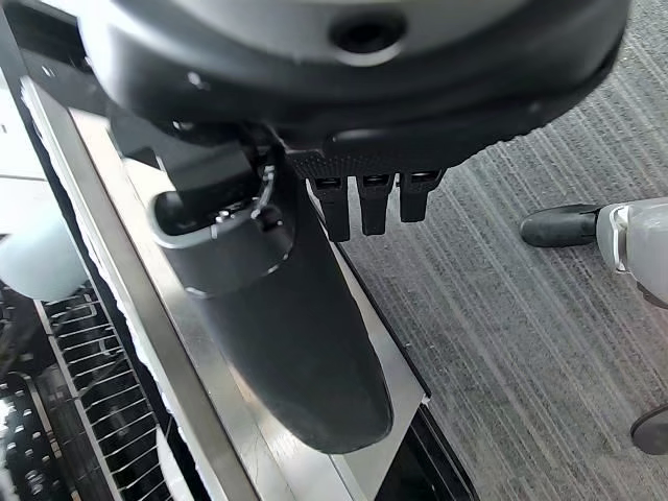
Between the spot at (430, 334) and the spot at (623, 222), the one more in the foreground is the spot at (623, 222).
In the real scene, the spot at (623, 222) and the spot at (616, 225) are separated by 0.9 cm, point to point.
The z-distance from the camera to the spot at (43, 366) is 34.4 cm.
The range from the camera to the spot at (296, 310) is 7.0 cm.
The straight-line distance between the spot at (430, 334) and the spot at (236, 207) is 64.0 cm.
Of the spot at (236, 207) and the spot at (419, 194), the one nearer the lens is the spot at (236, 207).
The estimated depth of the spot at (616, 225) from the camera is 33.9 cm.
